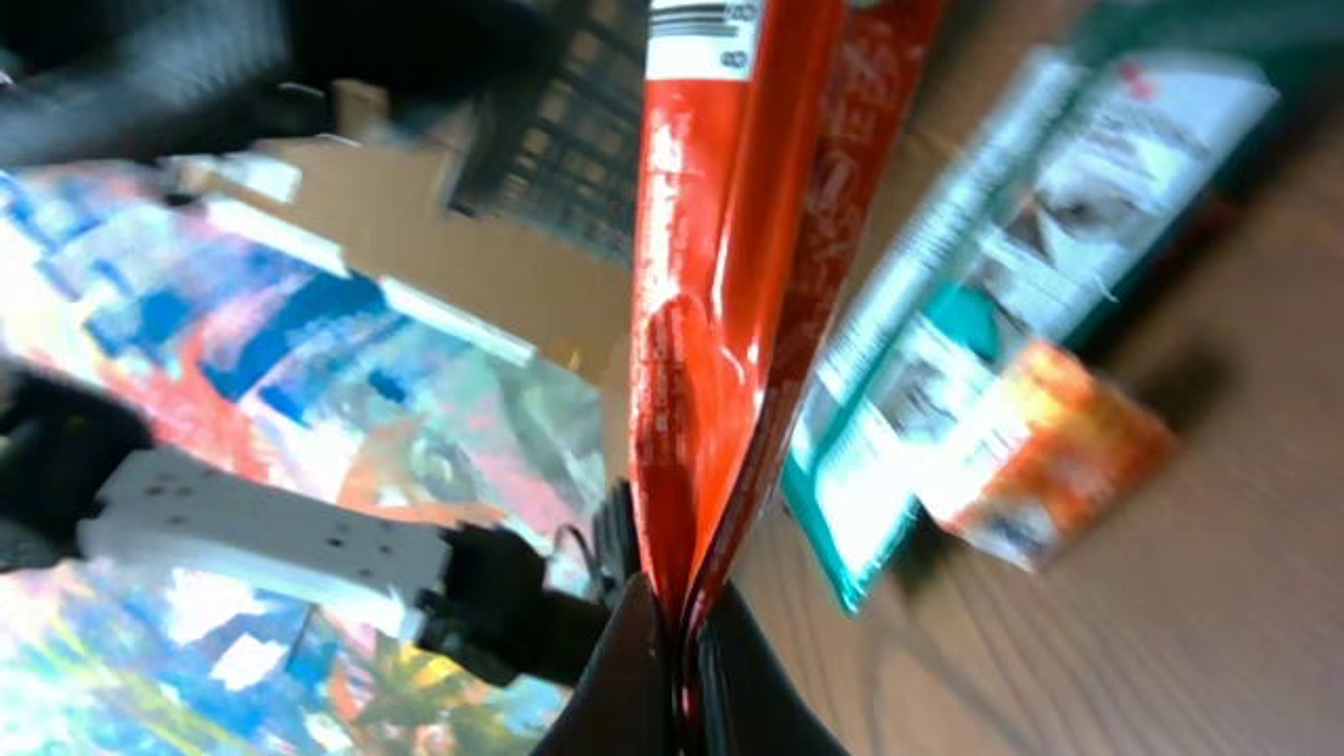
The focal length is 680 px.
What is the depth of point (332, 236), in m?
0.926
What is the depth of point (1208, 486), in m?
0.224
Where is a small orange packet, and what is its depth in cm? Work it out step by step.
Position in the image: (1057, 444)
Opposite edges: (972, 544), (1110, 386)
Apparent size = sqrt((1110 - 972)^2 + (544 - 386)^2) = 210 px
Actual size ≈ 7.4 cm
Depth = focal length * actual size / apparent size = 680 * 7.4 / 210 = 24.0 cm
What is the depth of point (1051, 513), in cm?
25.0
